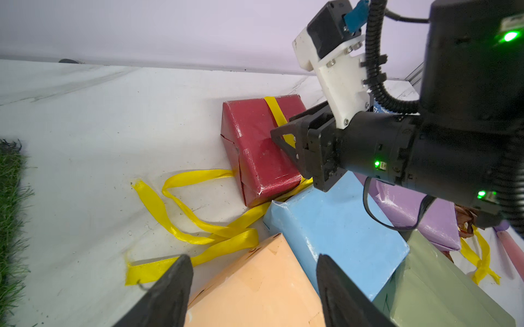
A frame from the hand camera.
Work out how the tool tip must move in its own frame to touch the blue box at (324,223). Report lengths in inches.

3.1 inches right, then 2.8 inches down, then 4.0 inches forward

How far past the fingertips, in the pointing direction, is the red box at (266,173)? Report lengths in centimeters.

13.8 centimeters

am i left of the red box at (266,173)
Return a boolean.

true

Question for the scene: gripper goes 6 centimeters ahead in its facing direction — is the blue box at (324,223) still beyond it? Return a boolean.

true

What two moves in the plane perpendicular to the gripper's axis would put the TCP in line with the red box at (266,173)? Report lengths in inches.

0.4 inches right, then 1.1 inches down

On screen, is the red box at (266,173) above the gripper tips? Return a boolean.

true

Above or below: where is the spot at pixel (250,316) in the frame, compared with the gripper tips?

below

